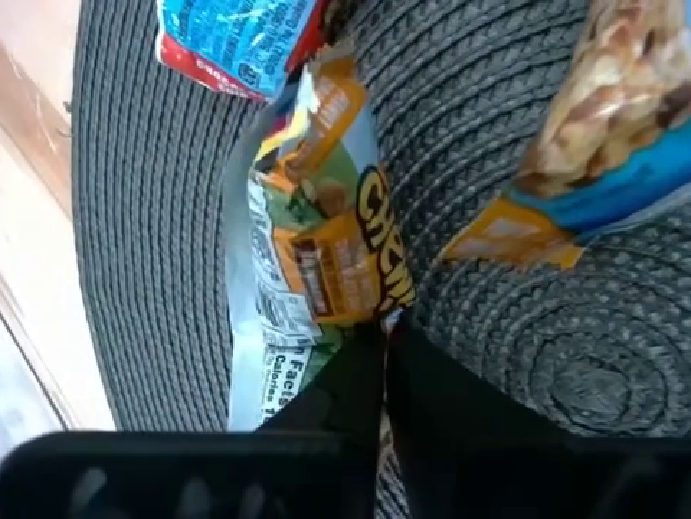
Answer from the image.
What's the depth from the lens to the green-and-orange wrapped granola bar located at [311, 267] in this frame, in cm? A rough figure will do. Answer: 9 cm
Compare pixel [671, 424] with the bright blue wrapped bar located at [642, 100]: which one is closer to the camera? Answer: the bright blue wrapped bar located at [642, 100]
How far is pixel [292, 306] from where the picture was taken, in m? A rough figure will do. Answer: 0.09 m
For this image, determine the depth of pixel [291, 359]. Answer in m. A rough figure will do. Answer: 0.10 m
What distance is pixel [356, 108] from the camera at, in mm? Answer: 87 mm
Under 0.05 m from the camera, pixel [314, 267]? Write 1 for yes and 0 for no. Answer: 0
